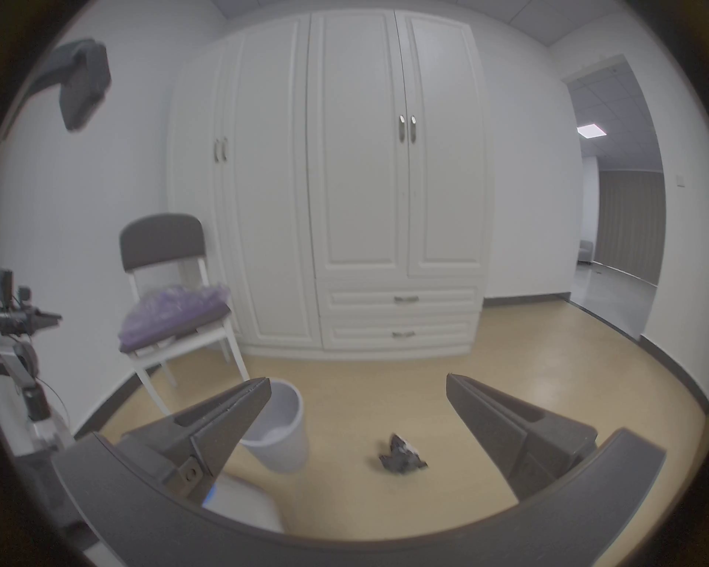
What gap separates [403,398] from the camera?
27.97 inches

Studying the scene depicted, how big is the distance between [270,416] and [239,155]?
1.021 metres

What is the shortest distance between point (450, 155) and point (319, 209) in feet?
1.878

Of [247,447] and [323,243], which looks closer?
[247,447]

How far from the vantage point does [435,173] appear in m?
0.658

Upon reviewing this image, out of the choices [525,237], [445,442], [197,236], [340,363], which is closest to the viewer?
[445,442]

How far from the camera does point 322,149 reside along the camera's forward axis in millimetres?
641

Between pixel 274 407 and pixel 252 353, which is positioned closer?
pixel 274 407

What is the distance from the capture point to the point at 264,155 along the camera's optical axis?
0.647 meters

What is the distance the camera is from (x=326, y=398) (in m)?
0.728

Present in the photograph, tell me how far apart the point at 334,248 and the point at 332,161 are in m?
0.345

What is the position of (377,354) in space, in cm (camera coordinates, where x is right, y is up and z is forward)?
(12.4, -35.8, 93.9)

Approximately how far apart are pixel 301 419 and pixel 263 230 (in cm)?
70.7

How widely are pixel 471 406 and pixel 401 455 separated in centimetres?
49.9

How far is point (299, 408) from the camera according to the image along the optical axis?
0.437m

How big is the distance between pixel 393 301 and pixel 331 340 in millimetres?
357

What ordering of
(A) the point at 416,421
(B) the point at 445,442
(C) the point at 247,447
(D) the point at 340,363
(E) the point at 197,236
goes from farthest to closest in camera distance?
(D) the point at 340,363
(E) the point at 197,236
(A) the point at 416,421
(B) the point at 445,442
(C) the point at 247,447

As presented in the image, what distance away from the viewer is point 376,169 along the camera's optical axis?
0.664 m

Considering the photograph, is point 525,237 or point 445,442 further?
point 525,237

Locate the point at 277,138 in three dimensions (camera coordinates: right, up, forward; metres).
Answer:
(-0.304, 0.586, 0.622)

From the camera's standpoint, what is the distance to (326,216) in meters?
0.728

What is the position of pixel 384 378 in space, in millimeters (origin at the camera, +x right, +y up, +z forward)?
(146, -435, 829)

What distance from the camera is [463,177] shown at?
654 millimetres
